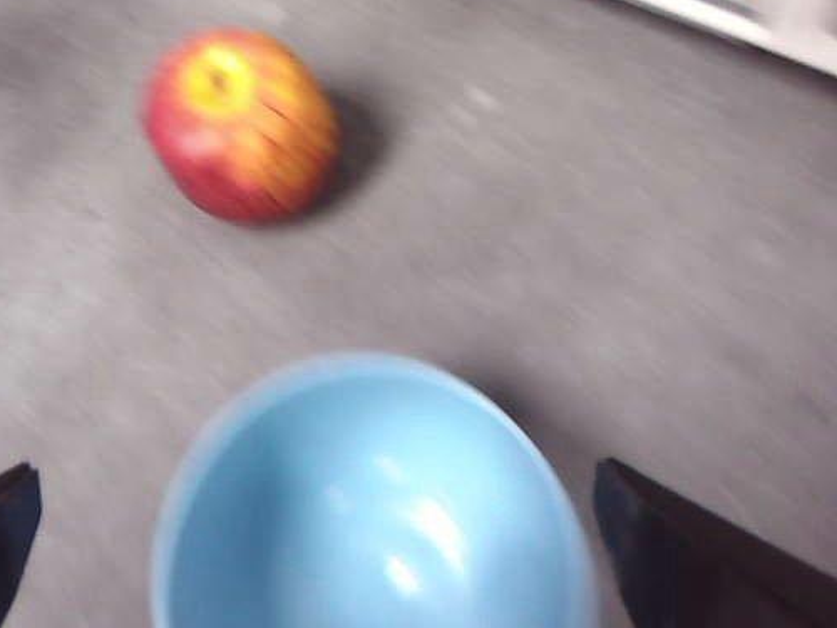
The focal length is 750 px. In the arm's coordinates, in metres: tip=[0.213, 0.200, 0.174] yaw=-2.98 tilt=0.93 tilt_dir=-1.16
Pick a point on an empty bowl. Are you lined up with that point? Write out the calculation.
Empty bowl: at (374, 543)
Where the gripper would land, going straight down: (457, 610)
Error right in the picture ≈ -0.027 m
Error up in the picture ≈ 0.023 m
Picture right, in the arm's axes = (cos(yaw), sin(yaw)) = (cos(-2.98), sin(-2.98)) = (-0.987, -0.161)
Picture up, in the arm's axes = (-sin(yaw), cos(yaw)) = (0.161, -0.987)
Move = error right * picture right + error up * picture up = -0.027 * (-0.987, -0.161) + 0.023 * (0.161, -0.987) = (0.030, -0.018) m
Target = tip + move = (0.213, 0.200) + (0.030, -0.018) = (0.243, 0.182) m
Distance to move = sqrt(0.030^2 + (-0.018)^2) = 0.035 m
Lined up (within 0.02 m)? 0.035 >= 0.02, so no
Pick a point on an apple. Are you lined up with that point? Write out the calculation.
Apple: at (241, 124)
Where the gripper would land, going straight down: (457, 610)
Error right in the picture ≈ -0.057 m
Error up in the picture ≈ 0.165 m
Picture right, in the arm's axes = (cos(yaw), sin(yaw)) = (cos(-2.98), sin(-2.98)) = (-0.987, -0.161)
Picture up, in the arm's axes = (-sin(yaw), cos(yaw)) = (0.161, -0.987)
Move = error right * picture right + error up * picture up = -0.057 * (-0.987, -0.161) + 0.165 * (0.161, -0.987) = (0.083, -0.154) m
Target = tip + move = (0.213, 0.200) + (0.083, -0.154) = (0.296, 0.046) m
Distance to move = sqrt(0.083^2 + (-0.154)^2) = 0.175 m
Lined up (within 0.02 m)? 0.175 >= 0.02, so no
